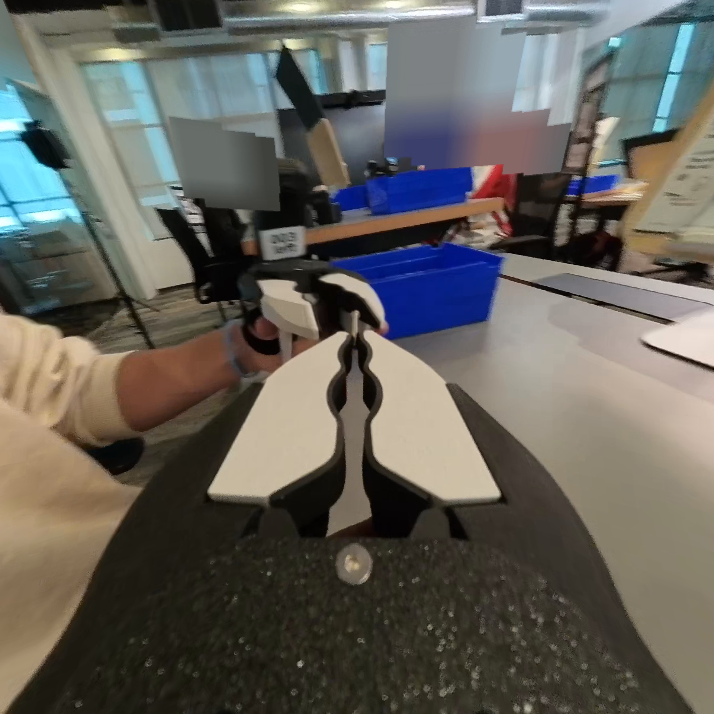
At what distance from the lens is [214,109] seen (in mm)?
4022

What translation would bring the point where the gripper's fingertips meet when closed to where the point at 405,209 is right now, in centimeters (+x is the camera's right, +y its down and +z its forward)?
(15.1, -44.4, 77.5)

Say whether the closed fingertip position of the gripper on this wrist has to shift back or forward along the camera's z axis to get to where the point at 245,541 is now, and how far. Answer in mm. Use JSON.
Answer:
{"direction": "back", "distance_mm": 88}

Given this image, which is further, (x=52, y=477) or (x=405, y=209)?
(x=405, y=209)

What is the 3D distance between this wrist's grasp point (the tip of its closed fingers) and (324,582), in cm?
10.7

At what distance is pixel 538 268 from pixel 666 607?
713 millimetres

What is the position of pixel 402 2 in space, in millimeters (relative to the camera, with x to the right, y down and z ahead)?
(537, -4144, 3504)

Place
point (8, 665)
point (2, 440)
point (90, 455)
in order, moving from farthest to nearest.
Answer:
point (90, 455) > point (2, 440) > point (8, 665)

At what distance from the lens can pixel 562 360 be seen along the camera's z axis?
0.374m

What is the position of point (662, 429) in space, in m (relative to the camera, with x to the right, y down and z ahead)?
(0.266, 0.063, 0.261)

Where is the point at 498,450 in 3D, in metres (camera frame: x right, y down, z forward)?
(0.035, 0.023, 0.073)

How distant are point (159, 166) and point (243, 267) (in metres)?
3.517

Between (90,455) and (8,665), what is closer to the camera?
(8,665)

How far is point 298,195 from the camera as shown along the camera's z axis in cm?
25.1

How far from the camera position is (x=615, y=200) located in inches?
81.22

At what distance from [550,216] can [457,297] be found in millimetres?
1240

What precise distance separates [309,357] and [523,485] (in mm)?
73

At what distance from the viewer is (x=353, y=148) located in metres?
3.576

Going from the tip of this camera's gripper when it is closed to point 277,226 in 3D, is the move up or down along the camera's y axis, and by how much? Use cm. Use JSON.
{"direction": "up", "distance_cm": 10.5}

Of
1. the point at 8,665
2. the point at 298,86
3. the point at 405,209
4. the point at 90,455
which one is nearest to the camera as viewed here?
the point at 8,665

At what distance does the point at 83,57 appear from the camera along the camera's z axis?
345.8cm

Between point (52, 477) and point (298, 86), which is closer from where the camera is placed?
point (52, 477)

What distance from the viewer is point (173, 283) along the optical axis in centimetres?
474.6

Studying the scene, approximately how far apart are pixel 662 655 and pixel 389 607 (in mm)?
206

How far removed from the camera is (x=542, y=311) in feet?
1.658

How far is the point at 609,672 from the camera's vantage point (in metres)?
0.039

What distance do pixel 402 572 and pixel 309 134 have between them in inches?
61.39
